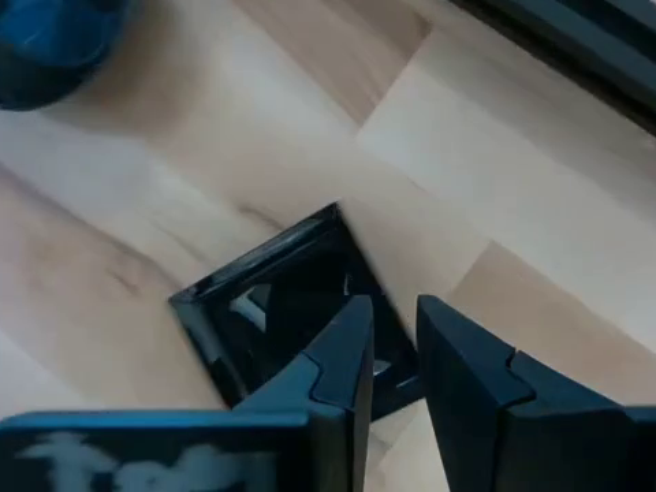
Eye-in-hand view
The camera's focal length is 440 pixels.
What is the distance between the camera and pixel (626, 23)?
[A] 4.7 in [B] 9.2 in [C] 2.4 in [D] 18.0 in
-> [A]
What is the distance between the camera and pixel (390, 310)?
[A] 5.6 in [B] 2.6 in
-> [A]
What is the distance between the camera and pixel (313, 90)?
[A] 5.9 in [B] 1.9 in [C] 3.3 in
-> [A]
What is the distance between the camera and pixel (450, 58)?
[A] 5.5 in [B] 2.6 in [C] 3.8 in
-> [A]
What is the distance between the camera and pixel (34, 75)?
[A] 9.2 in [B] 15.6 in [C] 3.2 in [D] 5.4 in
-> [D]
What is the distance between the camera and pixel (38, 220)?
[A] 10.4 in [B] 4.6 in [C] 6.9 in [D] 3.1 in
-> [C]
